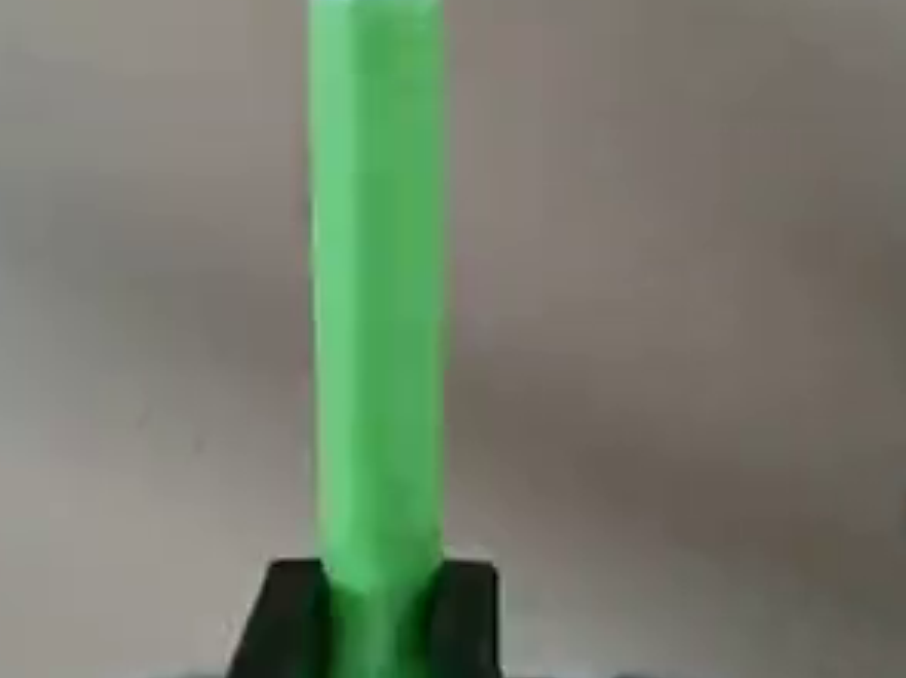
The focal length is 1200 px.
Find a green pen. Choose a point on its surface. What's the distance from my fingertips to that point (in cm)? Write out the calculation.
Where the fingertips would meet: at (386, 626), depth ≈ 15.6 cm
Green pen: at (377, 189), depth ≈ 13.1 cm
Ahead = object depth − fingertip depth = 13.1 − 15.6 = -2.5 cm
Right of the fingertips ≈ 0.0 cm
Down from the fingertips ≈ -5.6 cm
Distance = √(ahead² + right² + down²) = √((-2.5)² + 0.0² + (-5.6)²) = 6.1 cm
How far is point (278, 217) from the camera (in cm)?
50.2
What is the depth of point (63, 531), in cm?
53.2
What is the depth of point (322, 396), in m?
0.141
